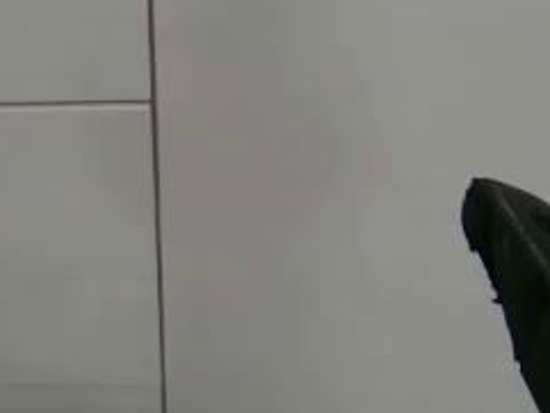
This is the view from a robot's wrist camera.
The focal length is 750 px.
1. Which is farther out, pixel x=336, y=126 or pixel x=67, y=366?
Pixel x=67, y=366.
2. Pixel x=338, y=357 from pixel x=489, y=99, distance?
20.8 cm.
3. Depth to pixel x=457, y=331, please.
50.6 cm.
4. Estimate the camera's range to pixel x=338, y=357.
51.1 cm.
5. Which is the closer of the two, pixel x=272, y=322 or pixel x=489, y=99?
Pixel x=489, y=99.
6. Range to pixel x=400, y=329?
49.7 cm.
